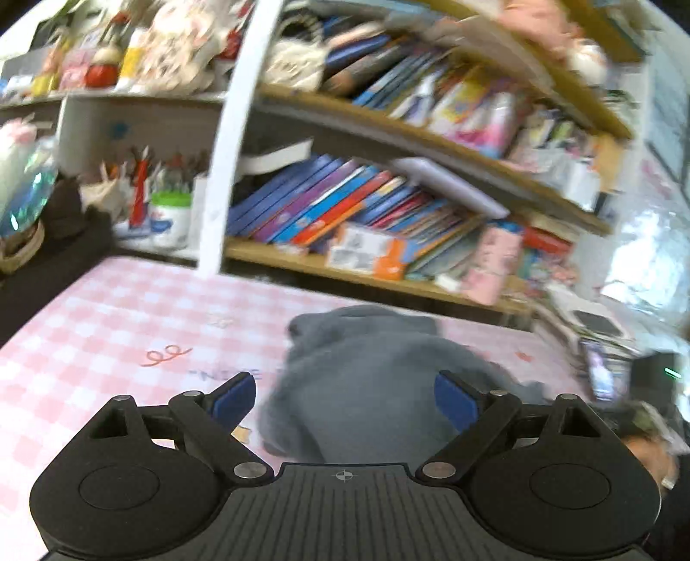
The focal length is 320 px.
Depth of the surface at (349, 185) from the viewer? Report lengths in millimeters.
583
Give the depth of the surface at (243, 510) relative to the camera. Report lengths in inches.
1.8
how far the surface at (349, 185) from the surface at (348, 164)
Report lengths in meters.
0.040
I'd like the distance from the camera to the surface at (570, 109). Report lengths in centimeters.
57.4
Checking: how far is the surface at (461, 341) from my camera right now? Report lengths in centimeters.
53.3
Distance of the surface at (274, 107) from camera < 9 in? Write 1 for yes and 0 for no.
0
